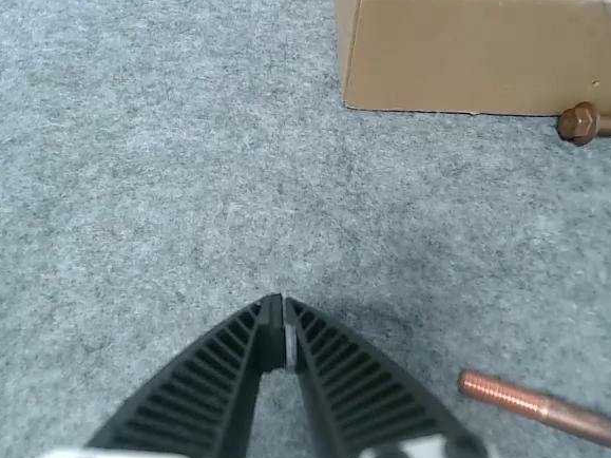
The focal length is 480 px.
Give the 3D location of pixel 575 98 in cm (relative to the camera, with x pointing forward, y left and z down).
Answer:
(23.8, -13.6, -6.5)

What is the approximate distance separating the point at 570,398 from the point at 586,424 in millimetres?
14

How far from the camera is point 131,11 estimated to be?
0.891 feet

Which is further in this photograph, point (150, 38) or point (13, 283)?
point (150, 38)

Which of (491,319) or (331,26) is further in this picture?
(331,26)

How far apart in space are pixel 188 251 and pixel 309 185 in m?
0.062

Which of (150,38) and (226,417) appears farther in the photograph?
(150,38)

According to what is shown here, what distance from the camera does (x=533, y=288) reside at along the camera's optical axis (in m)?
0.198

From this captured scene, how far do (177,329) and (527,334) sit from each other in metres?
0.136

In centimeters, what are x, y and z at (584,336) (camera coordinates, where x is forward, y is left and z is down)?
(18.9, -11.1, 4.3)

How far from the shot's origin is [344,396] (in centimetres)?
9.1

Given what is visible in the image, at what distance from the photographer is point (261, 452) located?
16.3 centimetres

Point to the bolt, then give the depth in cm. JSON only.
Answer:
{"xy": [550, 411], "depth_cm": 16.6}

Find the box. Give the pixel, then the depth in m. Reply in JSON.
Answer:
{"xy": [482, 49], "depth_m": 0.219}

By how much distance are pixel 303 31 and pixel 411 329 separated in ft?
0.587

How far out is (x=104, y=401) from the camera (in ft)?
0.554

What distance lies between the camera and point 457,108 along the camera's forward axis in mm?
242

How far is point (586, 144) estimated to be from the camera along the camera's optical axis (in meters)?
0.238

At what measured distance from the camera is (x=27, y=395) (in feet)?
0.554
